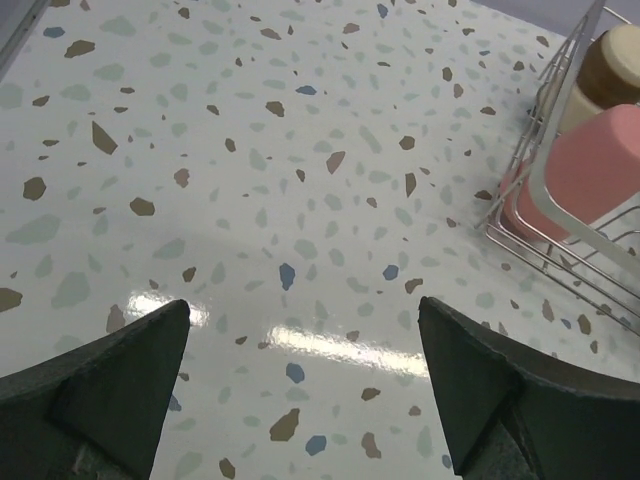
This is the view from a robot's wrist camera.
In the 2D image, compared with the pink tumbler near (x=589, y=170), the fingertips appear lower.
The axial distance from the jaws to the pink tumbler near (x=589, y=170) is 6 in.
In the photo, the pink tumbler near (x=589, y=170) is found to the right of the gripper.
